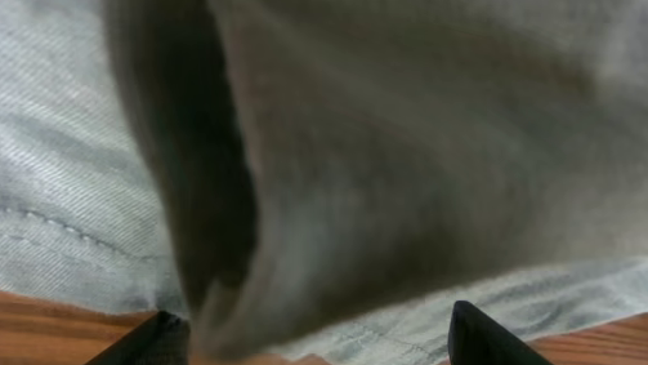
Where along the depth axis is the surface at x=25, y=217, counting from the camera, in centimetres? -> Approximately 7.2 centimetres
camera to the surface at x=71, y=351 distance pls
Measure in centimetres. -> Approximately 10.1 centimetres
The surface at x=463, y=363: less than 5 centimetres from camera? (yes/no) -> No
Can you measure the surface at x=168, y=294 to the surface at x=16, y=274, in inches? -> Approximately 1.2 inches
